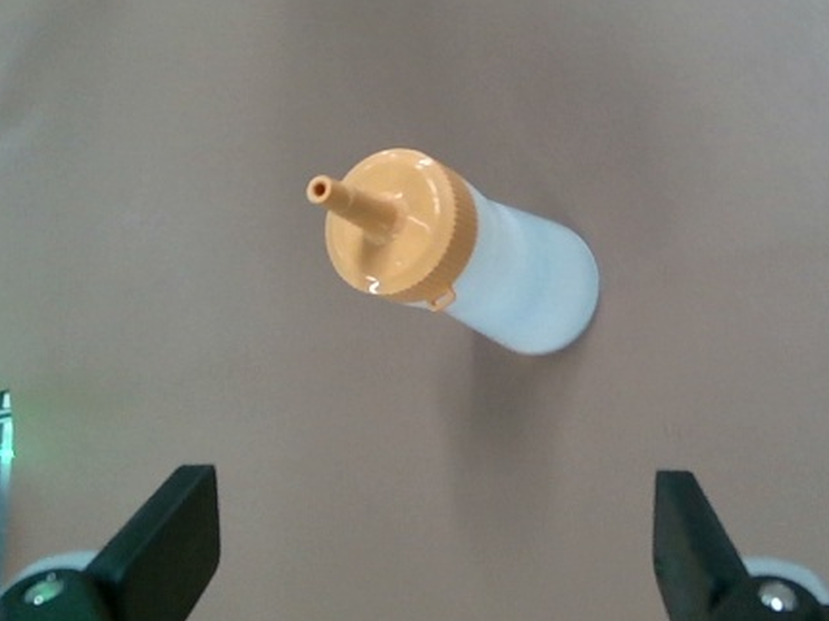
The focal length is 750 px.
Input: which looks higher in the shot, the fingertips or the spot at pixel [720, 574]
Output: In the shot, the fingertips appear higher than the spot at pixel [720, 574].
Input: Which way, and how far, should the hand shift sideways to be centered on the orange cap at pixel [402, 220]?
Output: 2cm to the left or so.
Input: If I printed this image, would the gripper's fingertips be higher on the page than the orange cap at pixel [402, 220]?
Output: No.
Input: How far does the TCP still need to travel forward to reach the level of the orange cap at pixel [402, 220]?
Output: The orange cap at pixel [402, 220] is 10cm ahead.
